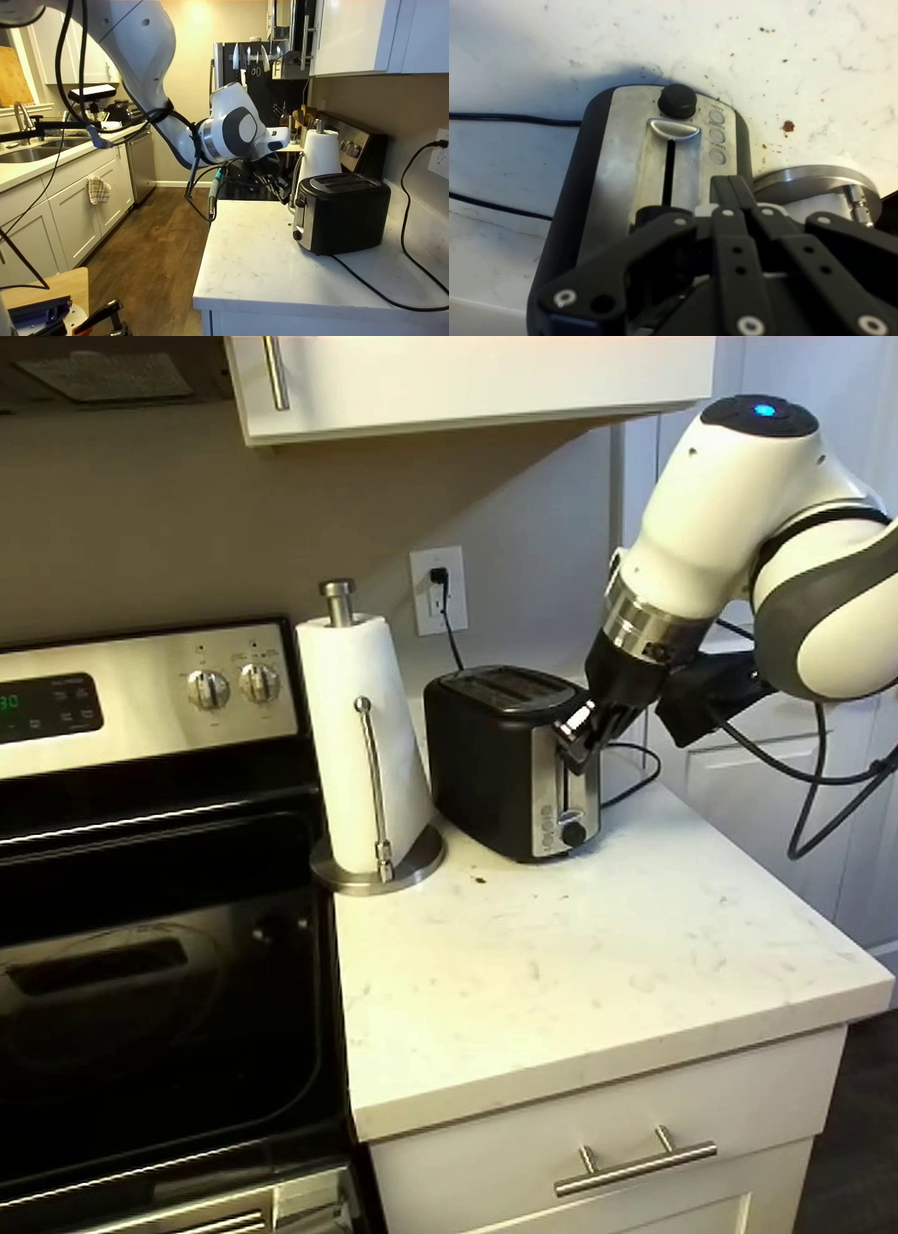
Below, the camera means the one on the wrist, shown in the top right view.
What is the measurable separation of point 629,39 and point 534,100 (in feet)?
0.365

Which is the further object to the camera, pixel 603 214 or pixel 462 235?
pixel 462 235

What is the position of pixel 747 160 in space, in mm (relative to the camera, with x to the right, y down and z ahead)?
(54, -5, 251)

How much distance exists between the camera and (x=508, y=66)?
28.2cm

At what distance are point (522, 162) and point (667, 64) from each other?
0.673ft

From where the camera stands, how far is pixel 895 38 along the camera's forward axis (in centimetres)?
24.6

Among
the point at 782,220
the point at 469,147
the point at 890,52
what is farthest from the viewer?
the point at 469,147

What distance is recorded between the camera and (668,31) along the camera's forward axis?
251 millimetres

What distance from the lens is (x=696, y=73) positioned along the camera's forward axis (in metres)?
0.276

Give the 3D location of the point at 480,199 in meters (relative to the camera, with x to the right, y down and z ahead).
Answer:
(-0.246, 0.041, 0.434)

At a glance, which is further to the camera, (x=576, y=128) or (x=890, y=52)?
(x=576, y=128)

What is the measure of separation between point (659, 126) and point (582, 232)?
0.293 ft

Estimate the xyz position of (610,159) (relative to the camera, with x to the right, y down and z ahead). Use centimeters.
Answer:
(-3.9, -0.5, 21.4)

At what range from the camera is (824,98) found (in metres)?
0.289

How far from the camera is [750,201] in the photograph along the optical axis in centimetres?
14.5

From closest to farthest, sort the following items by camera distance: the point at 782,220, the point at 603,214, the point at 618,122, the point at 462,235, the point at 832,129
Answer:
the point at 782,220 → the point at 603,214 → the point at 618,122 → the point at 832,129 → the point at 462,235

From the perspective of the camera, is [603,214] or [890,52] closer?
[603,214]

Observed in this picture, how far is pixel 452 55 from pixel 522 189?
0.582 feet

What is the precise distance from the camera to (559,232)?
0.196m

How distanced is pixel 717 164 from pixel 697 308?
0.492 feet

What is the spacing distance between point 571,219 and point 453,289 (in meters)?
0.339

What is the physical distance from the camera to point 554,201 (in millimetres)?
427

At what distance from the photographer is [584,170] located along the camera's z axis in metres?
0.215
